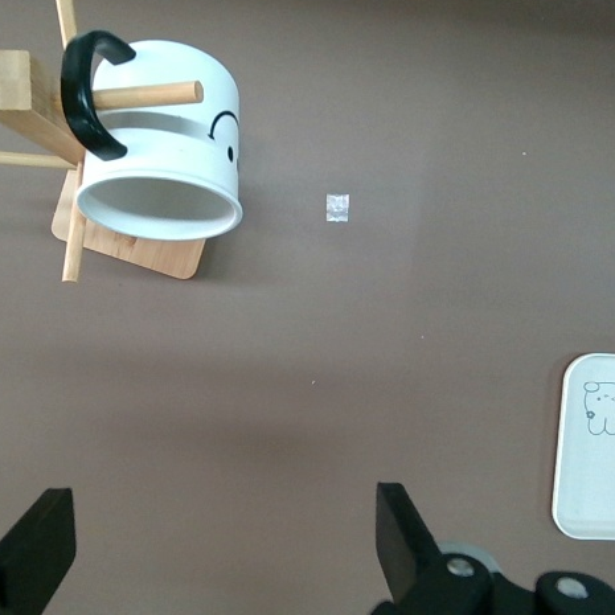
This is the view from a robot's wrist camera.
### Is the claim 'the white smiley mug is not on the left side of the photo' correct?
No

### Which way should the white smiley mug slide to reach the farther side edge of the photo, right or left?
Right

